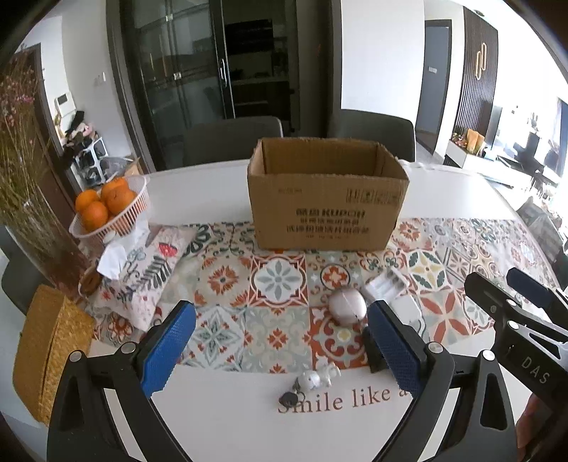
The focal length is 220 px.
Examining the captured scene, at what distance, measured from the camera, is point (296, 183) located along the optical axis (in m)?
0.281

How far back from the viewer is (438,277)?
0.323m

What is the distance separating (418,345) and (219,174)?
24.90 inches

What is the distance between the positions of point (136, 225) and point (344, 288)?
338 millimetres

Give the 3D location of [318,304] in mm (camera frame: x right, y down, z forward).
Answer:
(56, 94, 314)

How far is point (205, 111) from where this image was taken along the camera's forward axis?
1.311m

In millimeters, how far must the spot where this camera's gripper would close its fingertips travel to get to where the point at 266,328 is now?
185

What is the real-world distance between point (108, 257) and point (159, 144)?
161.9 centimetres

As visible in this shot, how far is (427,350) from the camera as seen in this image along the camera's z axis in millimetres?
64

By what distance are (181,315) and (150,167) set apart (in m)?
1.896

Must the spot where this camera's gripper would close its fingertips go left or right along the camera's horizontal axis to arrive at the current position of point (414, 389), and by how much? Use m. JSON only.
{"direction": "right", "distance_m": 0.050}

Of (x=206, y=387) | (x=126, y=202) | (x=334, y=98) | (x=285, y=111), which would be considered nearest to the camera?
(x=206, y=387)

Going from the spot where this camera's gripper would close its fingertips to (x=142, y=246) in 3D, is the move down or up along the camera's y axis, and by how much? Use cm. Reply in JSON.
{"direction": "up", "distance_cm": 2.7}

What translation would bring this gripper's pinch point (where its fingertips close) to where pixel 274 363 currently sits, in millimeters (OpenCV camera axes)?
(-9, 126, 127)

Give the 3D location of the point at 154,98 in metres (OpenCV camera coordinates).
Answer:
(-0.948, -1.071, 1.168)

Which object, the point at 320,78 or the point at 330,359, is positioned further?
the point at 320,78

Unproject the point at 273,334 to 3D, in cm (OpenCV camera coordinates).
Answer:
(-1.1, 12.9, 28.7)

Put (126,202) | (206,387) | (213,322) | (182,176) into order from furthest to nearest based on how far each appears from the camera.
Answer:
1. (182,176)
2. (126,202)
3. (213,322)
4. (206,387)

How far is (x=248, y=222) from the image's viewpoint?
447 millimetres

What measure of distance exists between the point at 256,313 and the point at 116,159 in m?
1.765

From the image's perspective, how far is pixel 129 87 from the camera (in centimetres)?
101.1

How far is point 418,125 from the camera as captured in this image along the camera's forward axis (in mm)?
2911

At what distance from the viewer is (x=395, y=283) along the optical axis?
0.317 m

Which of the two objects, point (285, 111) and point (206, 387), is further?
point (285, 111)

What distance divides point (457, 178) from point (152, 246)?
906 mm

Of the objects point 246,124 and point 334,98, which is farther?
point 334,98

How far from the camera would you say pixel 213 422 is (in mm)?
199
